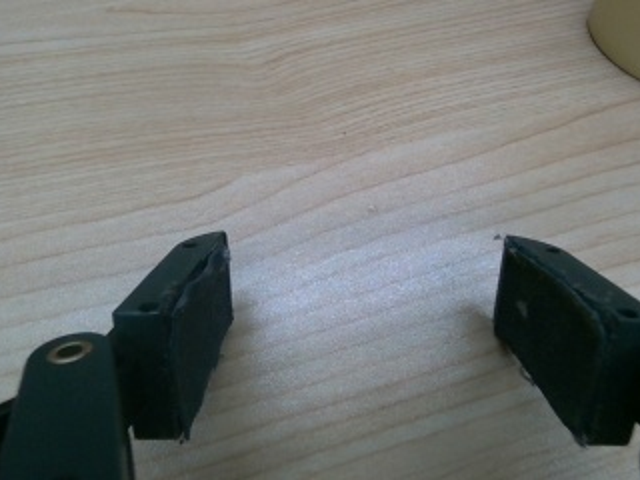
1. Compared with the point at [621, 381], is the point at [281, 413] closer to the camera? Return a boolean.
false
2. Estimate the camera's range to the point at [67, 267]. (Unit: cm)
11.3 centimeters
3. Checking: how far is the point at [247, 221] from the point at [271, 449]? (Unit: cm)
5.8 centimeters
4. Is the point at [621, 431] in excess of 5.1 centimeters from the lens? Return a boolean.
true
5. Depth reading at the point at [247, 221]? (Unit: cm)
12.0 centimeters
